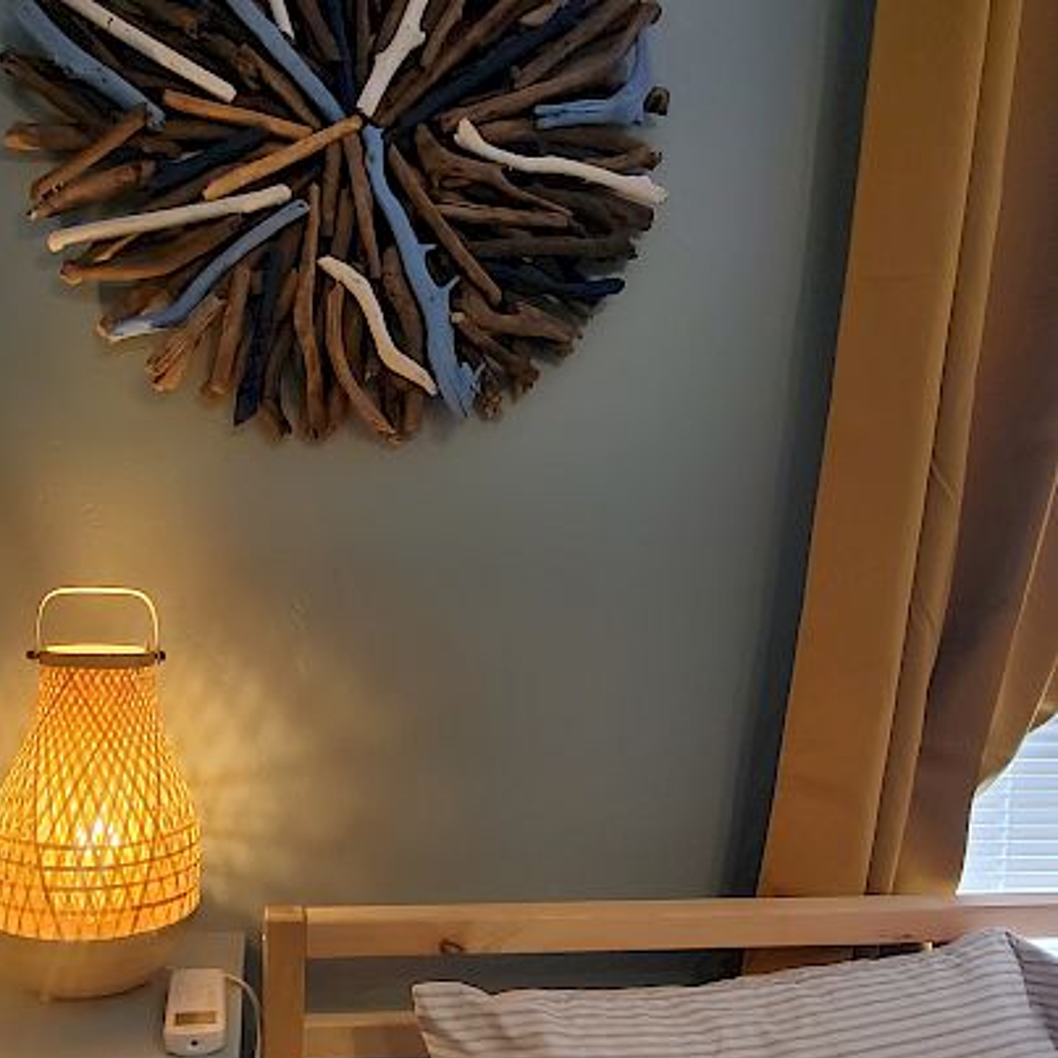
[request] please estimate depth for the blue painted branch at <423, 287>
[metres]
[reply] approx. 1.657 metres
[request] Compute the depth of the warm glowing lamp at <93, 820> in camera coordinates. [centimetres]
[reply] approx. 152.5 centimetres
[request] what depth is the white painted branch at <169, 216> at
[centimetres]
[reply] approx. 161.9 centimetres
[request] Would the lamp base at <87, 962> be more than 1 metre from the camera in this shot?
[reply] yes
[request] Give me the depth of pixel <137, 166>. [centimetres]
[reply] approx. 161.8 centimetres
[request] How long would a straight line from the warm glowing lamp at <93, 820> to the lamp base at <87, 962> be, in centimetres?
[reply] approx. 12.6 centimetres
